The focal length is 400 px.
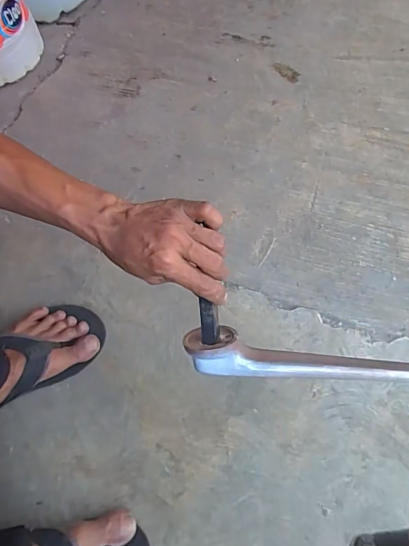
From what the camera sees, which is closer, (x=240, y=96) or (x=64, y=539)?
(x=64, y=539)

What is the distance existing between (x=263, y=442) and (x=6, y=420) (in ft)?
1.189

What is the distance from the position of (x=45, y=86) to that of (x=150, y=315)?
56.8cm

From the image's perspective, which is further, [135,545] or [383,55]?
[383,55]

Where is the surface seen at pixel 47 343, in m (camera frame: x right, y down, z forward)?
(-0.229, 0.094, 0.603)

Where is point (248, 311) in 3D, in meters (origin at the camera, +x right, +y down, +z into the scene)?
(0.069, 0.052, 0.647)

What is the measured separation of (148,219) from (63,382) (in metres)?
0.348

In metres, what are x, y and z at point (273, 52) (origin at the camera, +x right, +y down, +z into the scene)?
(0.156, -0.497, 0.813)

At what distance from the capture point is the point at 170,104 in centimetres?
76.9

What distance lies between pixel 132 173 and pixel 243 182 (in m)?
0.211

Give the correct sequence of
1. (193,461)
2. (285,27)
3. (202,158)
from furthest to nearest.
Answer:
1. (285,27)
2. (202,158)
3. (193,461)

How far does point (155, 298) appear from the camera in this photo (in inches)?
25.96

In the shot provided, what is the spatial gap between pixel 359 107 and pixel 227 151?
0.952 feet

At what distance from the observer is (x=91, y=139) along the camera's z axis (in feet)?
2.482

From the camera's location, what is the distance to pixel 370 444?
0.583 metres

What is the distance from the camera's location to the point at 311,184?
2.318 feet

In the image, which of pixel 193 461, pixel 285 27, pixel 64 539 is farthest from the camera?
pixel 285 27

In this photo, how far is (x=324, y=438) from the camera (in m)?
0.586

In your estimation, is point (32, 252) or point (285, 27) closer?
point (32, 252)

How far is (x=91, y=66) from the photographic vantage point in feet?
2.666

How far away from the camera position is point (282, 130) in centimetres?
74.4

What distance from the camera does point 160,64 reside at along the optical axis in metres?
0.809

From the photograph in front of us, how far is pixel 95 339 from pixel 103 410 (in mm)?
97
